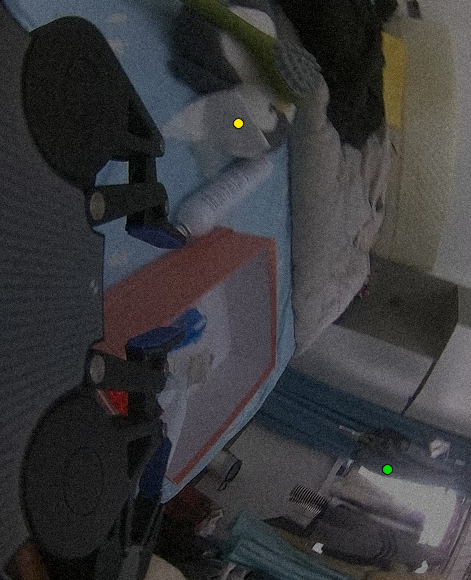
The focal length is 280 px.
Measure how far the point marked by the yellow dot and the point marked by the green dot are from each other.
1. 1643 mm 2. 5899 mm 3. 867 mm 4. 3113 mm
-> 1. 1643 mm
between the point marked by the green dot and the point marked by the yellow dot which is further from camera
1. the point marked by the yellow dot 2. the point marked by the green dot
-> 2. the point marked by the green dot
